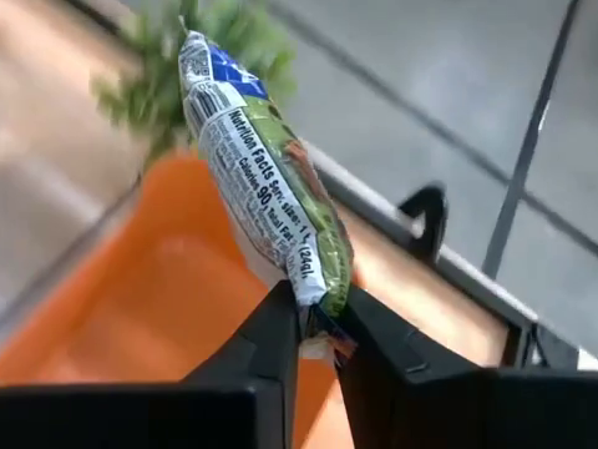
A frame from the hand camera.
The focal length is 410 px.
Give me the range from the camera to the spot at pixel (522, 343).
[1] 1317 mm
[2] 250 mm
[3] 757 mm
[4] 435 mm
4
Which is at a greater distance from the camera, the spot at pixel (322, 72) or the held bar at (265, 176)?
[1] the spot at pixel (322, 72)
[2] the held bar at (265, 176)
1
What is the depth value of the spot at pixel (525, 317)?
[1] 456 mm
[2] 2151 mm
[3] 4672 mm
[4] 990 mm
1
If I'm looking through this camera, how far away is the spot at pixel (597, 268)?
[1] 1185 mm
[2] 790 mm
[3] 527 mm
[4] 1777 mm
4
